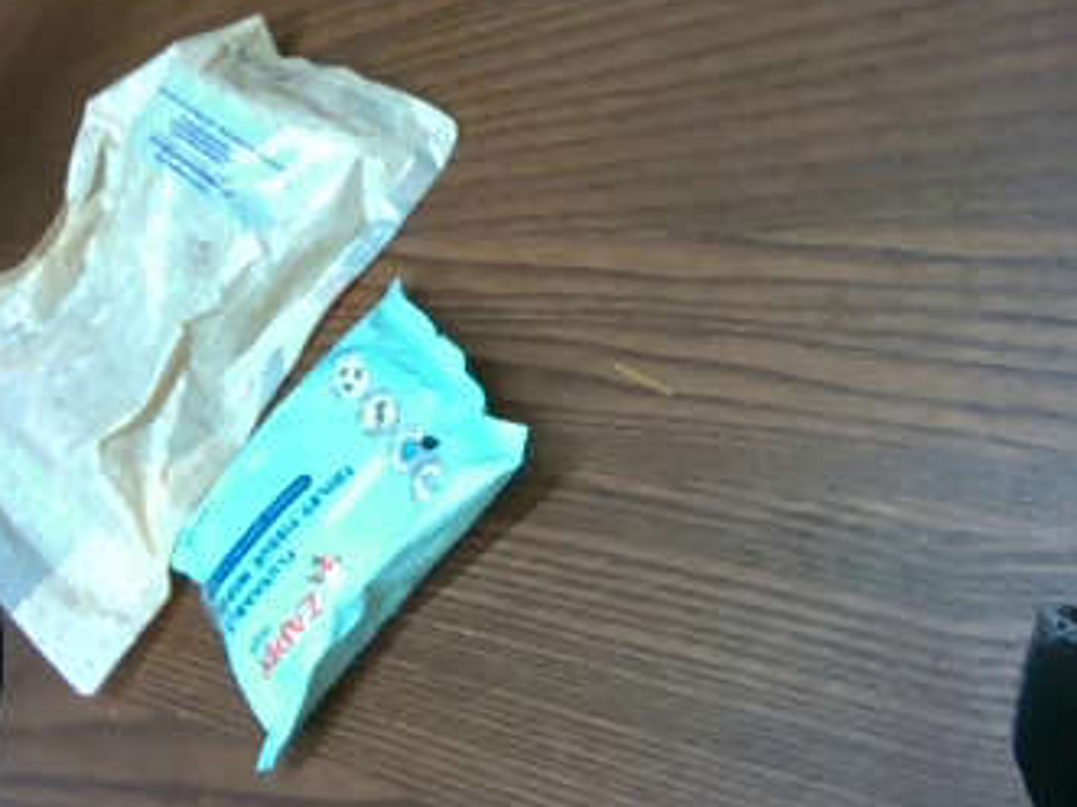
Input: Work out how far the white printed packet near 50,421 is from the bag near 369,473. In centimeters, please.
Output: 15.2 cm
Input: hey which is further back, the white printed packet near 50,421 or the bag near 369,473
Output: the white printed packet
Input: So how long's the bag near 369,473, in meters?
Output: 0.107 m
